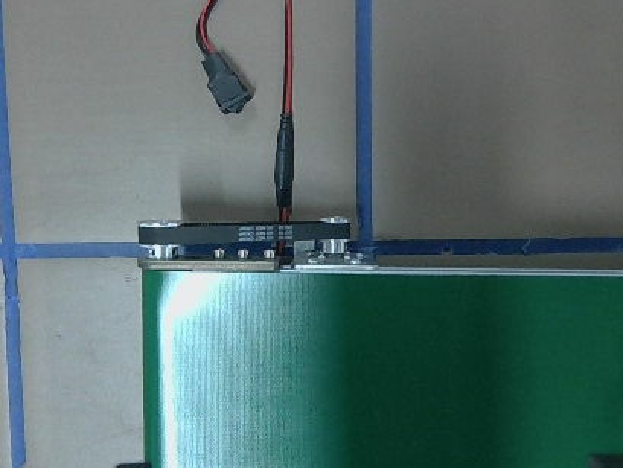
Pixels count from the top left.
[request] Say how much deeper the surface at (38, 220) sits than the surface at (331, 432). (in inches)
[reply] 2.6 in.
